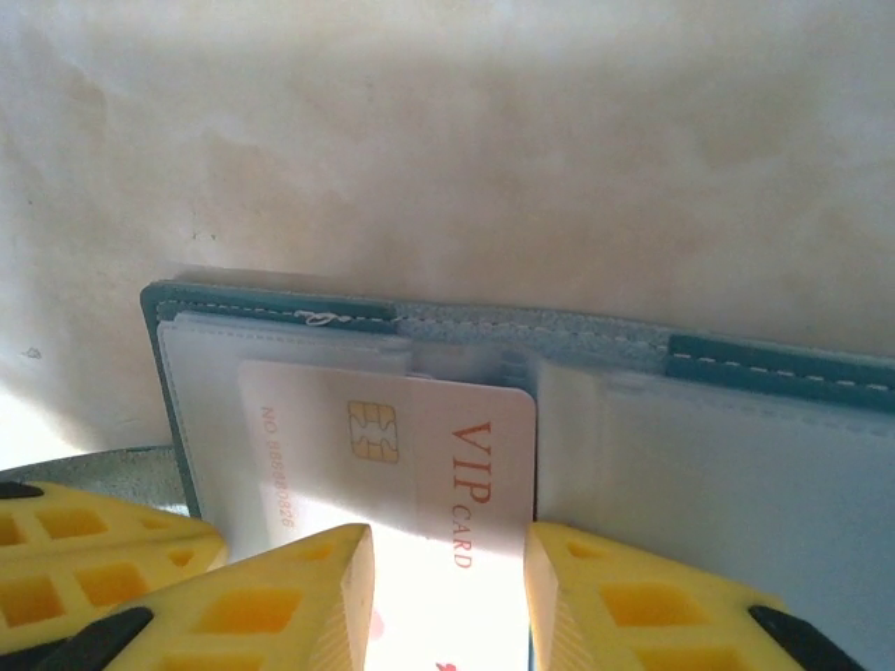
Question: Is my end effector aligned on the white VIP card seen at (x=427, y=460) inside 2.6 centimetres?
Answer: Yep.

